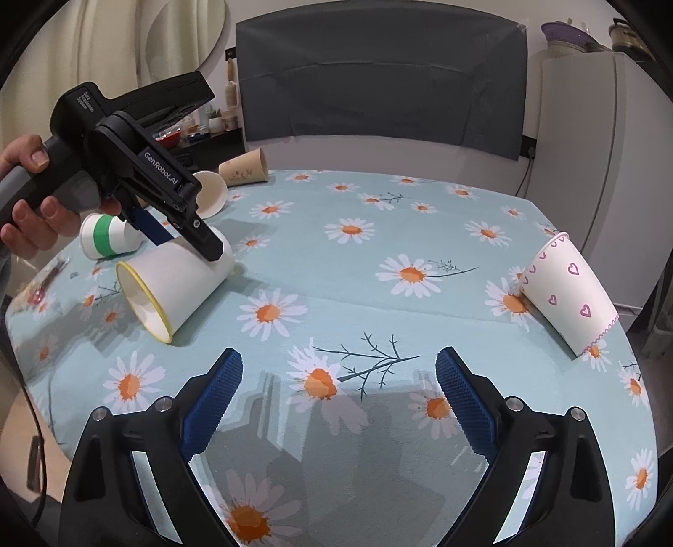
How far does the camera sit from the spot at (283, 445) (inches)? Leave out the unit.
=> 4.8
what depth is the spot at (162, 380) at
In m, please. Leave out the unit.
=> 0.148
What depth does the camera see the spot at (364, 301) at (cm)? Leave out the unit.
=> 20.9
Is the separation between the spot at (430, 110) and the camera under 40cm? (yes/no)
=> No
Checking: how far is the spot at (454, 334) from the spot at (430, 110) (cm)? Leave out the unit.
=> 90.5
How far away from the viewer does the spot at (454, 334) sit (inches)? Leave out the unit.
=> 7.0
